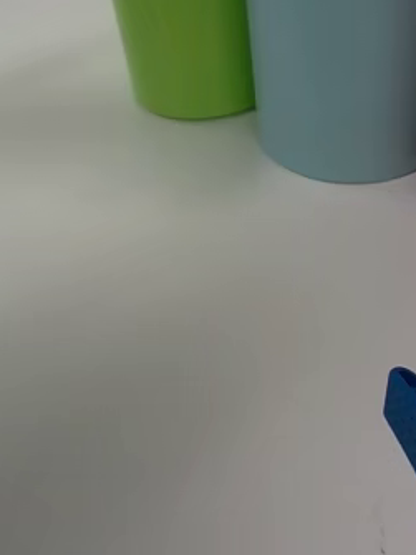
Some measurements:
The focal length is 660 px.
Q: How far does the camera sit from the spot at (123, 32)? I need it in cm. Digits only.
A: 53.2
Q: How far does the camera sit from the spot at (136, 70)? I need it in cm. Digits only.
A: 55.1
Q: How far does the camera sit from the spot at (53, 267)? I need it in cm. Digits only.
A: 45.7
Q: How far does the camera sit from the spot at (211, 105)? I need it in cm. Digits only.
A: 55.2
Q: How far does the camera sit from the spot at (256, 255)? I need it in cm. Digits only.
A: 44.5
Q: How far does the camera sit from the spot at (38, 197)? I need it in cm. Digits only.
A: 51.5
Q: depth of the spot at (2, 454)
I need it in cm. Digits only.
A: 35.7
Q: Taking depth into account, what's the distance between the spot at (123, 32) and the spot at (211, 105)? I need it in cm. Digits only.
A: 9.7
